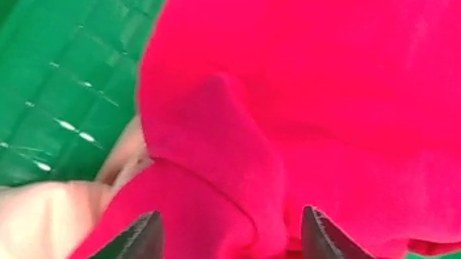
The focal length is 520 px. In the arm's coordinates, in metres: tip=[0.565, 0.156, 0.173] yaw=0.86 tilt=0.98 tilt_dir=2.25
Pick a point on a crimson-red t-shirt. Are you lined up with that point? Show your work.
Crimson-red t-shirt: at (373, 41)
Going straight down, the gripper lands at: (201, 220)
Offset right in the image ≈ 0.094 m
Offset up in the image ≈ 0.087 m
Image right, in the arm's axes = (cos(yaw), sin(yaw)) = (cos(0.86), sin(0.86)) = (0.652, 0.758)
Image up, in the arm's axes = (-sin(yaw), cos(yaw)) = (-0.758, 0.652)
Move = offset right × image right + offset up × image up = 0.094 × (0.652, 0.758) + 0.087 × (-0.758, 0.652) = (-0.005, 0.128) m
Goal = tip + move = (0.565, 0.156) + (-0.005, 0.128) = (0.560, 0.284) m
Distance to move = √((-0.005)² + 0.128²) = 0.128 m
Lined up (within 0.02 m)? 0.128 ≥ 0.02, so no
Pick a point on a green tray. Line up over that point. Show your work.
Green tray: at (7, 80)
Going straight down, the gripper lands at: (201, 220)
Offset right in the image ≈ -0.085 m
Offset up in the image ≈ 0.072 m
Image right, in the arm's axes = (cos(yaw), sin(yaw)) = (cos(0.86), sin(0.86)) = (0.652, 0.758)
Image up, in the arm's axes = (-sin(yaw), cos(yaw)) = (-0.758, 0.652)
Move = offset right × image right + offset up × image up = -0.085 × (0.652, 0.758) + 0.072 × (-0.758, 0.652) = (-0.110, -0.017) m
Goal = tip + move = (0.565, 0.156) + (-0.110, -0.017) = (0.455, 0.139) m
Distance to move = √((-0.110)² + (-0.017)²) = 0.111 m
Lined up already (within 0.02 m)? 0.111 ≥ 0.02, so no
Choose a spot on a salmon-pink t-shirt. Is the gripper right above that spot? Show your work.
Salmon-pink t-shirt: at (59, 218)
Going straight down, the gripper lands at: (201, 220)
Offset right in the image ≈ -0.053 m
Offset up in the image ≈ 0.000 m
Image right, in the arm's axes = (cos(yaw), sin(yaw)) = (cos(0.86), sin(0.86)) = (0.652, 0.758)
Image up, in the arm's axes = (-sin(yaw), cos(yaw)) = (-0.758, 0.652)
Move = offset right × image right + offset up × image up = -0.053 × (0.652, 0.758) + 0.000 × (-0.758, 0.652) = (-0.035, -0.040) m
Goal = tip + move = (0.565, 0.156) + (-0.035, -0.040) = (0.530, 0.116) m
Distance to move = √((-0.035)² + (-0.040)²) = 0.053 m
Lined up (within 0.02 m)? 0.053 ≥ 0.02, so no
